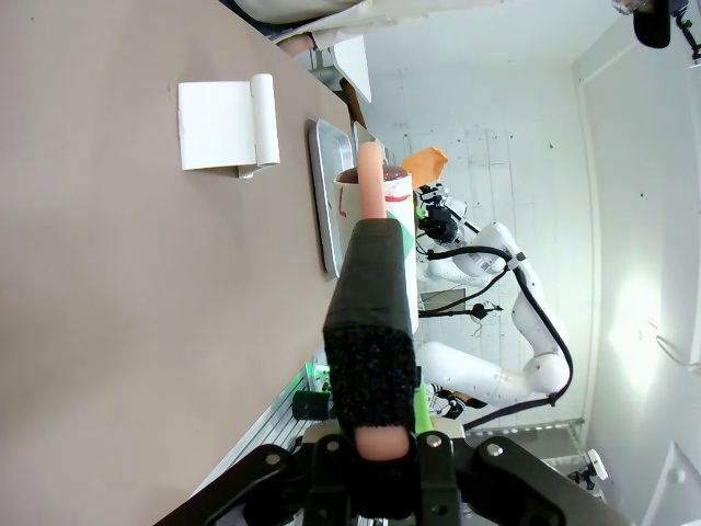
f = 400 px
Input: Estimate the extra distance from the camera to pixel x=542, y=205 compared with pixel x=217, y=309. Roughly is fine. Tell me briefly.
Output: Estimated 3.1 m.
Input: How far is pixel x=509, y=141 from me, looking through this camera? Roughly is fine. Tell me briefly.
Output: The camera is 3.5 m from pixel x=509, y=141.
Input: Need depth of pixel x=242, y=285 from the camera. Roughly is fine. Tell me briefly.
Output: Looks like 0.5 m.
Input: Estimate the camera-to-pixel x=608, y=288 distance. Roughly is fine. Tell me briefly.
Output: Its depth is about 3.1 m.
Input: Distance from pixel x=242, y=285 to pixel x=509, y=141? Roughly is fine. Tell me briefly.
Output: approx 3.6 m
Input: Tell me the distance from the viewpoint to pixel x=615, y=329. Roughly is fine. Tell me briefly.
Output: 3.0 m from the camera.
